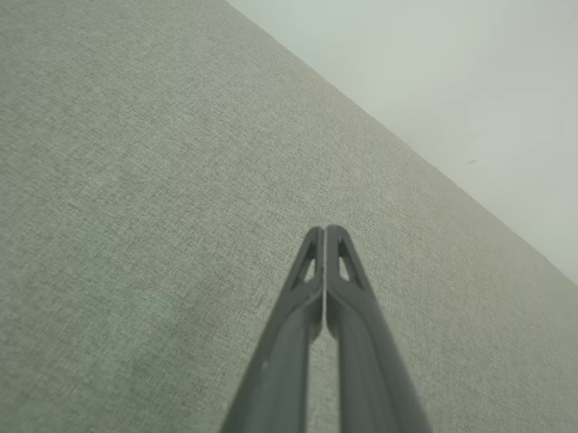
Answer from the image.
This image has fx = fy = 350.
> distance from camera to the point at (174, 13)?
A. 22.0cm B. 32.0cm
B
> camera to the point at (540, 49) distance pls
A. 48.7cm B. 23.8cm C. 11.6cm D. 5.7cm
A
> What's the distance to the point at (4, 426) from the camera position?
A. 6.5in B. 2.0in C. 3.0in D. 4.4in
D
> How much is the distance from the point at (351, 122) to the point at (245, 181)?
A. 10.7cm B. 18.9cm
B
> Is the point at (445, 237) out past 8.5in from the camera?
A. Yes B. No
A
